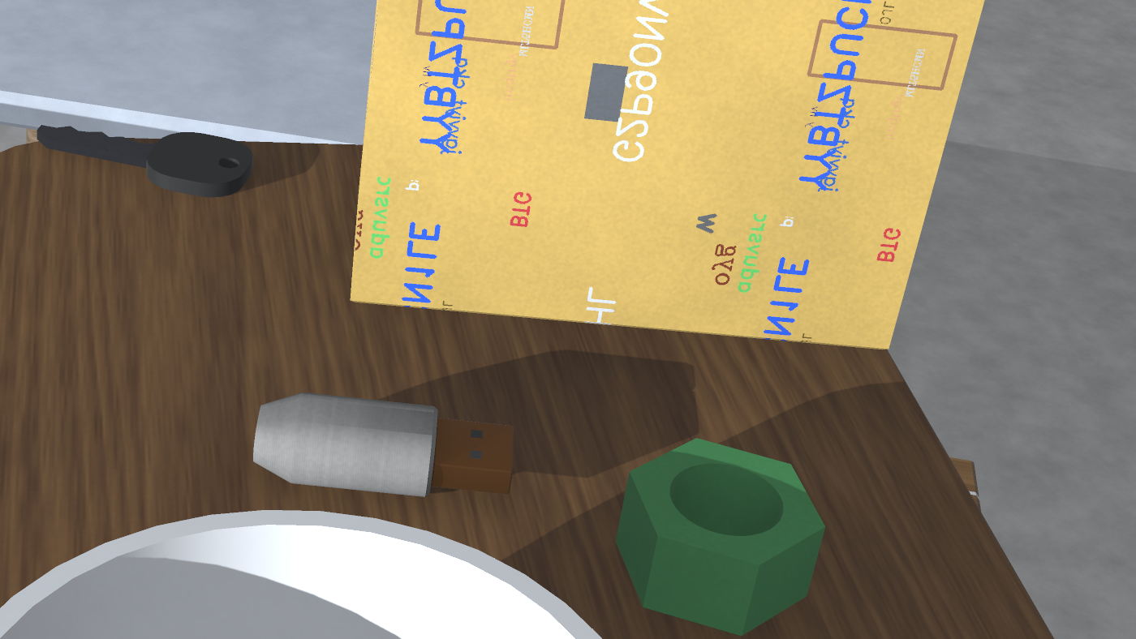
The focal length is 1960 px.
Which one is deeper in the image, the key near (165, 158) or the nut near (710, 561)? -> The key
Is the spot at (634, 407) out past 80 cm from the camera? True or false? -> False
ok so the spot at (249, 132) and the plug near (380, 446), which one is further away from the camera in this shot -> The spot at (249, 132)
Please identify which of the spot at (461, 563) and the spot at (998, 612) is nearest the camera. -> The spot at (461, 563)
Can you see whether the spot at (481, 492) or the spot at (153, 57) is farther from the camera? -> The spot at (153, 57)
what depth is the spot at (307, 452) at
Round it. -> About 29 cm
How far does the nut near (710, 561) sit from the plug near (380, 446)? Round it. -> About 5 cm
